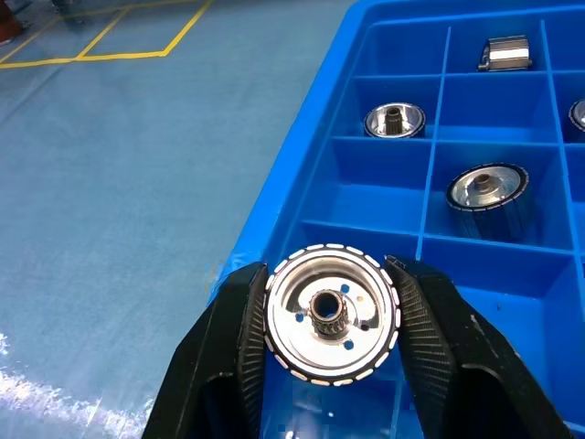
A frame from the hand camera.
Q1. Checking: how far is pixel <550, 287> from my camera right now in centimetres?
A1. about 14.3 cm

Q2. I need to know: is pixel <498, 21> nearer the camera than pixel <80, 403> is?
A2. no

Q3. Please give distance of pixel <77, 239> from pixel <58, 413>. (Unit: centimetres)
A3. about 11.7 cm

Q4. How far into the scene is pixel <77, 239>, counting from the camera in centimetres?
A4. about 24.9 cm

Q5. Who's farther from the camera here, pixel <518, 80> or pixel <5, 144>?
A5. pixel <5, 144>

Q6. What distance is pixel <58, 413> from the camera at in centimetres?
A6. about 17.4 cm

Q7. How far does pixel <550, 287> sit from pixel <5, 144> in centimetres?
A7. about 46.9 cm

